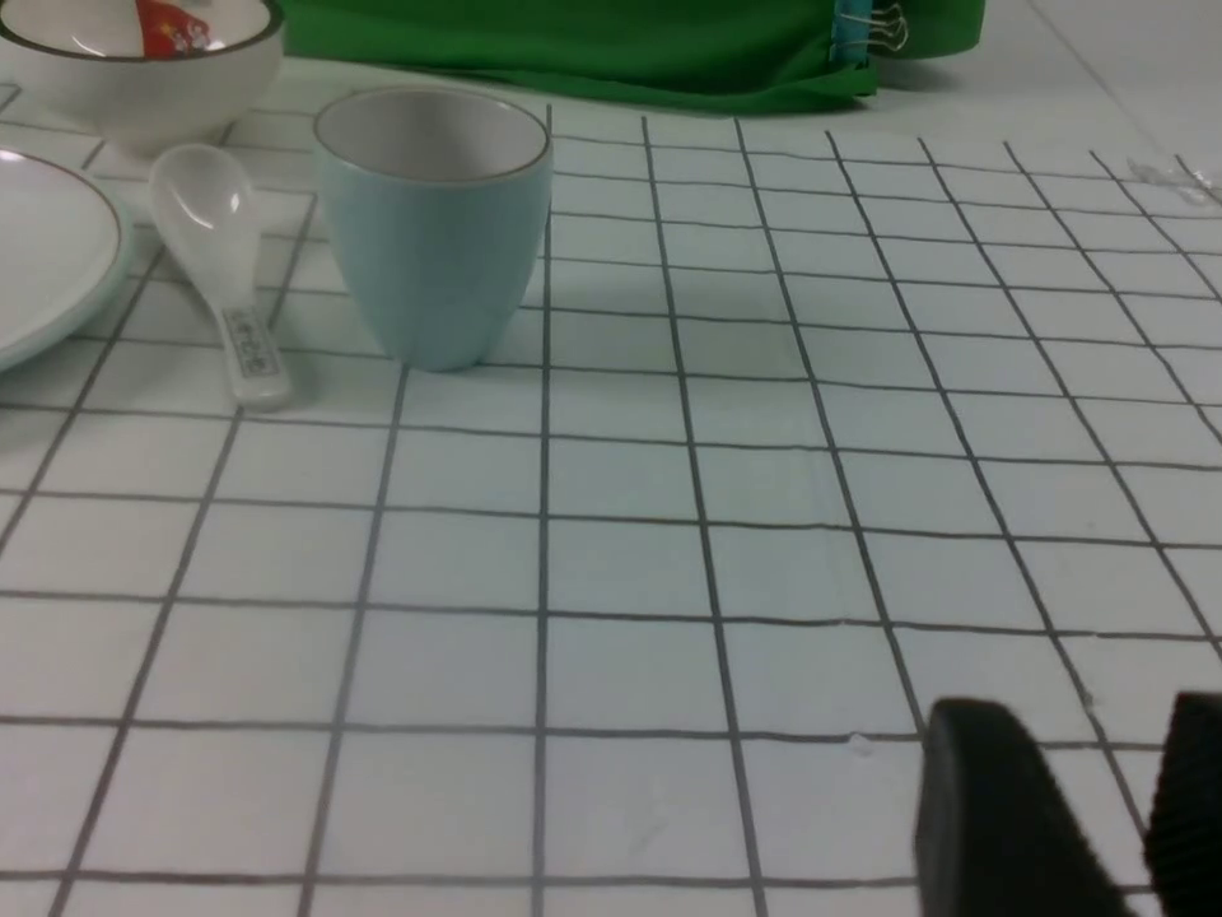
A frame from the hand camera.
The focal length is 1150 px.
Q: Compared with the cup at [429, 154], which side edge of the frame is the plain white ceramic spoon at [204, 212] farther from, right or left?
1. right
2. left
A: 1
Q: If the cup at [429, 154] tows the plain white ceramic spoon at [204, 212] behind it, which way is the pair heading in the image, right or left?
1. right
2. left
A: 1
